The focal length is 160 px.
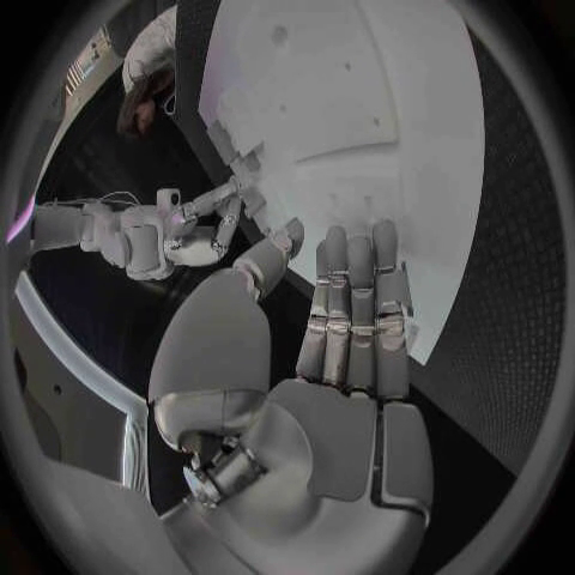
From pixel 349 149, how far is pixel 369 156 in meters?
0.017

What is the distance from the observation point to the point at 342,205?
13.8 cm

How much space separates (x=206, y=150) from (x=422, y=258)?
1.599 ft

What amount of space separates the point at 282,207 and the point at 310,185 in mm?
87

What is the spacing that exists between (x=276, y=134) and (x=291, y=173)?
0.039 metres

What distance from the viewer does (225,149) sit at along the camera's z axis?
19.5cm

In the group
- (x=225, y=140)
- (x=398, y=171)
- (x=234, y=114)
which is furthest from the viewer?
(x=225, y=140)

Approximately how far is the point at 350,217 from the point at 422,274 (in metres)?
0.078

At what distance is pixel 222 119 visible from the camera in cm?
16.3

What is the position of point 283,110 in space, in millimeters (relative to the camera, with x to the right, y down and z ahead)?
(-5, -121, 107)

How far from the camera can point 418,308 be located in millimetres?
139

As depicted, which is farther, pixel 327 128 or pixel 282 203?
pixel 282 203

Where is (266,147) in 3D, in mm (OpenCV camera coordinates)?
(-27, -134, 166)

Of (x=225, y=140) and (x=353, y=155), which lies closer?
(x=353, y=155)

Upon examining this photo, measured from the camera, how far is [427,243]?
0.095 meters

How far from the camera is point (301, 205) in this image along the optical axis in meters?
0.193

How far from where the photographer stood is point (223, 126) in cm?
17.6

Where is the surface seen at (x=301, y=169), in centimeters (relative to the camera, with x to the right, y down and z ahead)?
(1.2, -9.8, 15.1)

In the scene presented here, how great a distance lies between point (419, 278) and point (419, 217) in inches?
2.03

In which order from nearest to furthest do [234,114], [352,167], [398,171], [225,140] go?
[398,171] → [352,167] → [234,114] → [225,140]

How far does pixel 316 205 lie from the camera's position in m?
0.168

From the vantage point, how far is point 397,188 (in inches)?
3.45

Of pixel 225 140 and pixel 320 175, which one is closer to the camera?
pixel 320 175
